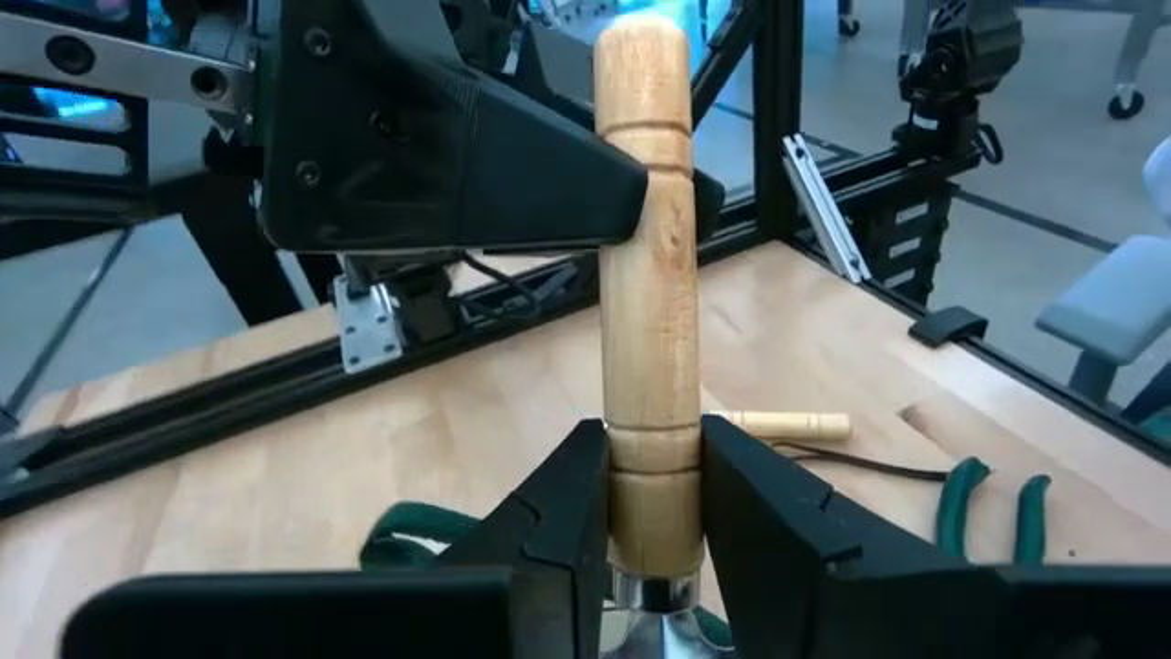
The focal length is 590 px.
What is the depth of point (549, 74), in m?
0.149
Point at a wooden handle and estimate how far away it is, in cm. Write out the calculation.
Pixel: (641, 48)
Endpoints: (600, 298), (695, 295)
Size in the image = √((695 - 600)² + (298 - 295)²) = 95 px
Physical size ≈ 1.7 cm
Depth = focal length × physical size / size in the image = 590 × 1.7 / 95 = 10.6 cm
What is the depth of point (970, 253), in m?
2.122
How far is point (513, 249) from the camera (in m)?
0.116
